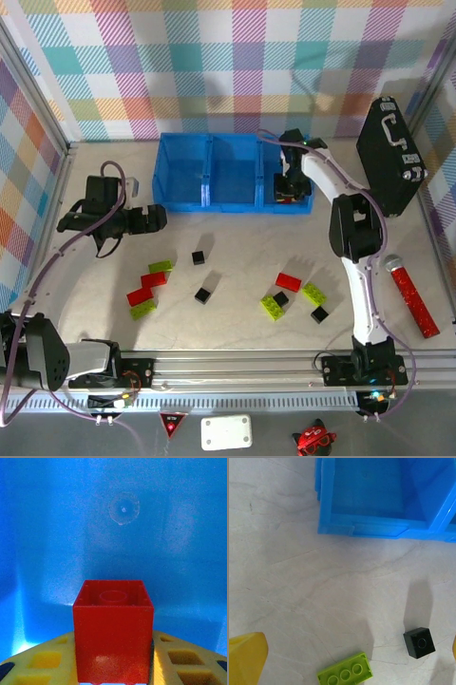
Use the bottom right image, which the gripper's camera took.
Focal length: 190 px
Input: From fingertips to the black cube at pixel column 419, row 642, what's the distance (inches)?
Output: Approximately 7.2 inches
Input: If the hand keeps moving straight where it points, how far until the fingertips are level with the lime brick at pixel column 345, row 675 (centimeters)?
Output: Approximately 7.9 centimeters
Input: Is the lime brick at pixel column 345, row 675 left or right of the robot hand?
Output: Left
